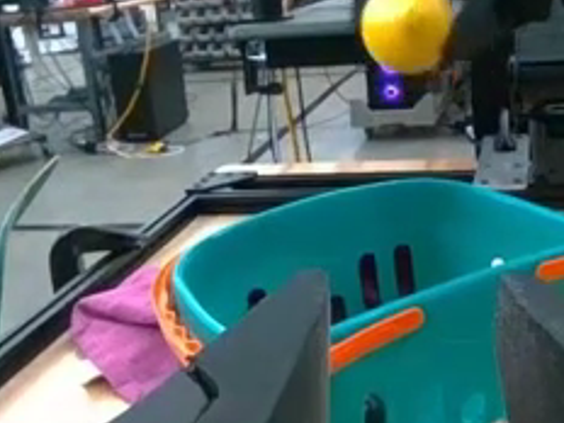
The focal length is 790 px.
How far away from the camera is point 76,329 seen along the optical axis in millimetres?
549

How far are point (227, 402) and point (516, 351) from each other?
0.041 metres

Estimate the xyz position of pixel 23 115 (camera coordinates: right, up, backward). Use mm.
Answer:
(-1278, 482, -3990)

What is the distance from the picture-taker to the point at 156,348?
19.96 inches

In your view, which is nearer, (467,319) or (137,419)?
(137,419)

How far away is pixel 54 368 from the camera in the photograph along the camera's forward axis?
0.524m

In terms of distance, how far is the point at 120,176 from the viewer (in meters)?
3.405

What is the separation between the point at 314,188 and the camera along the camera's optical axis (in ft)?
2.650

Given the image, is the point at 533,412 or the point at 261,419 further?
the point at 533,412

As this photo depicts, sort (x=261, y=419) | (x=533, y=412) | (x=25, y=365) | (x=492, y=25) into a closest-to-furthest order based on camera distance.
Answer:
(x=261, y=419) → (x=533, y=412) → (x=492, y=25) → (x=25, y=365)

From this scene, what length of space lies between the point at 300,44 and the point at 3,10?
122.41 inches

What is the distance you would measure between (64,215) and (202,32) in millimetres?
1793

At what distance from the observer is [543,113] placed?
2.246ft

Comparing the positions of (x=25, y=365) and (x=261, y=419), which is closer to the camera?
(x=261, y=419)

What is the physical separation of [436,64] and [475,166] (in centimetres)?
45.0

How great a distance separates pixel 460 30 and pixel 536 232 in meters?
0.171

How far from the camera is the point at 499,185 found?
70.4 cm

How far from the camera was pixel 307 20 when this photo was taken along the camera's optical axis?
109.7cm

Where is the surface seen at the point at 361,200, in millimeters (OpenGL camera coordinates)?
(55, 8, -543)

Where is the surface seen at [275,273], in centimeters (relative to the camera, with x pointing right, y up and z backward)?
(-0.3, -3.9, -51.0)

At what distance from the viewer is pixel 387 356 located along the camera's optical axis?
0.354 metres

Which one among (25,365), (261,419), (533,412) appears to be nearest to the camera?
(261,419)

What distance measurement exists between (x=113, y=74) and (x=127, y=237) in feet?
10.767
